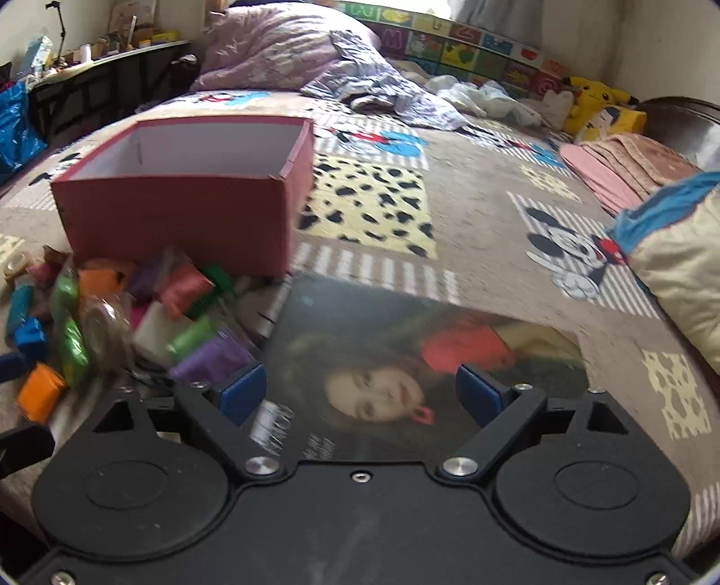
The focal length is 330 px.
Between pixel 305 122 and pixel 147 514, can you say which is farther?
pixel 305 122

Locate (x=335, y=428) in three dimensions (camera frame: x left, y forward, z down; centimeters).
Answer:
(1.7, 19.6, 8.6)

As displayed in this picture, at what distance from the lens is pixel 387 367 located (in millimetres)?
235

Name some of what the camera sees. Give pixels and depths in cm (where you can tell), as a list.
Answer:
- pillow [675, 266]
- bedspread [473, 234]: 44.5 cm
- yellow plush [594, 101]: 115.1 cm
- open red box [189, 203]: 25.1 cm
- magazine [405, 360]: 24.1 cm

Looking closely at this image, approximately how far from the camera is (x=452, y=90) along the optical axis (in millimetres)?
1147

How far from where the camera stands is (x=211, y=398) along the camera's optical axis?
0.304ft

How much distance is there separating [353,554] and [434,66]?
1825mm

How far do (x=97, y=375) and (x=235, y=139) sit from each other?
344 millimetres

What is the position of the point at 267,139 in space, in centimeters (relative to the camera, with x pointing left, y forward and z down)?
(12.8, 40.8, -20.5)

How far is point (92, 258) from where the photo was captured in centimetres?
27.5

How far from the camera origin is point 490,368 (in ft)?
0.80

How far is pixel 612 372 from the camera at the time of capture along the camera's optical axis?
0.963 feet

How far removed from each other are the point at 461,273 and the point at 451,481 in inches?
13.50

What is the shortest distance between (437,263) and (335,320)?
0.17 meters

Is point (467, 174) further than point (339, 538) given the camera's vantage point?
Yes

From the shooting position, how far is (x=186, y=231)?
267 millimetres

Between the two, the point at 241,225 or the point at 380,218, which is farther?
the point at 380,218

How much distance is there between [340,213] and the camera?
42.6cm
